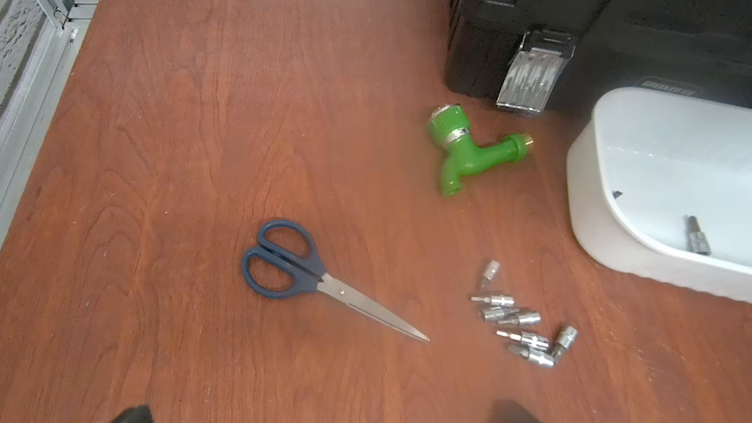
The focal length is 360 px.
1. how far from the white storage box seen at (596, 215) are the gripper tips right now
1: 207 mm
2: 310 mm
2
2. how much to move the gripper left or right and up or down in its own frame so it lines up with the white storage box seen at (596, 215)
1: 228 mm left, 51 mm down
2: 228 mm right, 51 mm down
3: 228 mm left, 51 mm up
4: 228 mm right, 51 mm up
2
